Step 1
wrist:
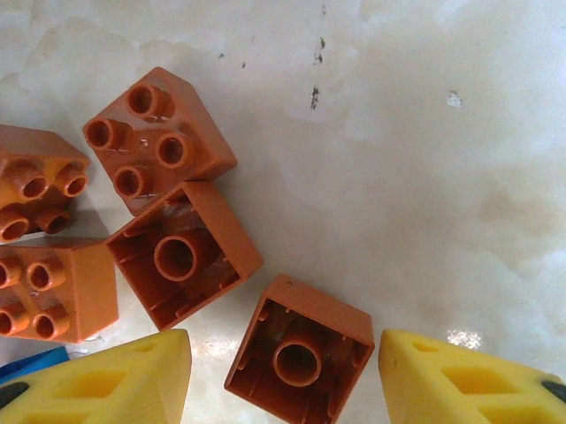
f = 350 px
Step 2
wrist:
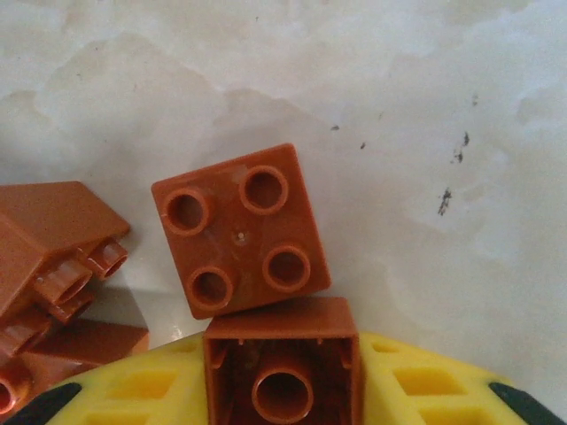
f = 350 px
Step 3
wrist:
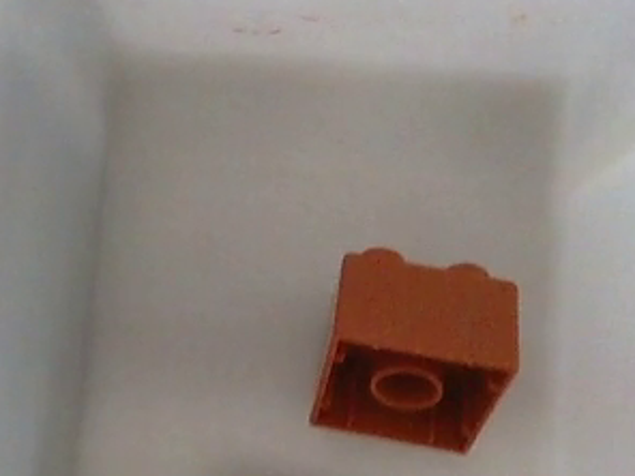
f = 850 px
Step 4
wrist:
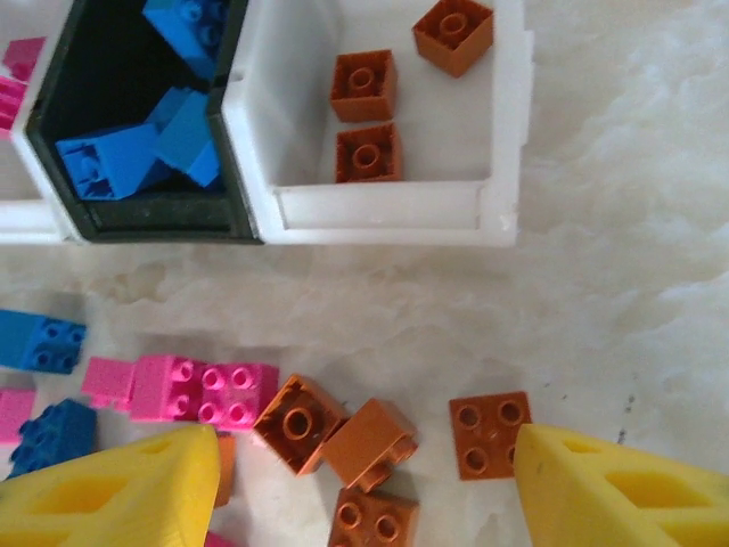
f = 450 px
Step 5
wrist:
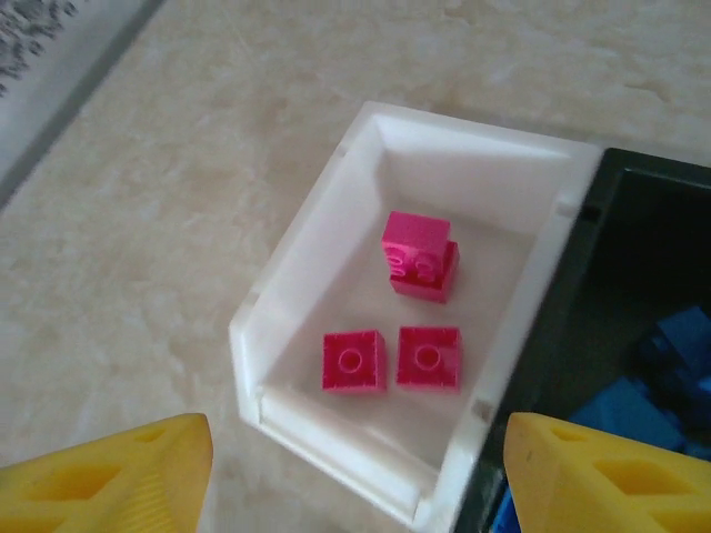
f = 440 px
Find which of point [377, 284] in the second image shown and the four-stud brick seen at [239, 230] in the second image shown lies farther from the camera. Point [377, 284] in the second image shown.
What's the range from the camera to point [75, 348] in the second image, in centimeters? 8.4 cm.
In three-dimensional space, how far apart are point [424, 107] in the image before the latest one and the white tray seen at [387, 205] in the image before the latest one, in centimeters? 8.8 cm.
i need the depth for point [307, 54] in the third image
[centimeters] 18.4 cm.
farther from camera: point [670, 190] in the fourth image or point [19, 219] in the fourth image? Point [19, 219] in the fourth image.
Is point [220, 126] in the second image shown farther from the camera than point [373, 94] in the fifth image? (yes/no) No.
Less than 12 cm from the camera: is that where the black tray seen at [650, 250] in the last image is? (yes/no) No.
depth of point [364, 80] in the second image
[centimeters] 8.5 cm.
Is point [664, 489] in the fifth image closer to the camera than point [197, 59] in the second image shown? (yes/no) Yes.
